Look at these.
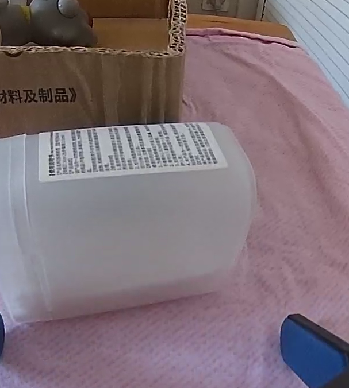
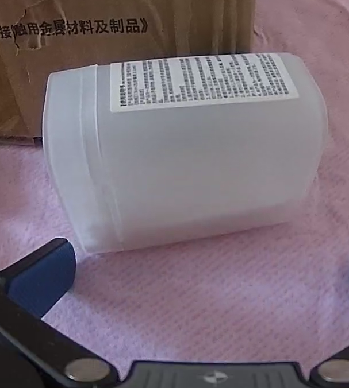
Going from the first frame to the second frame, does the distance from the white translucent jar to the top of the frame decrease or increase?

decrease

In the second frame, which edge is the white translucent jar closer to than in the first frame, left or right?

right

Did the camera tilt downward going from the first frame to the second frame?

yes

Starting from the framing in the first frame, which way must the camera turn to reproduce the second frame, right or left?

left

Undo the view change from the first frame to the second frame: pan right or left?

right

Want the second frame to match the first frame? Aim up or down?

up

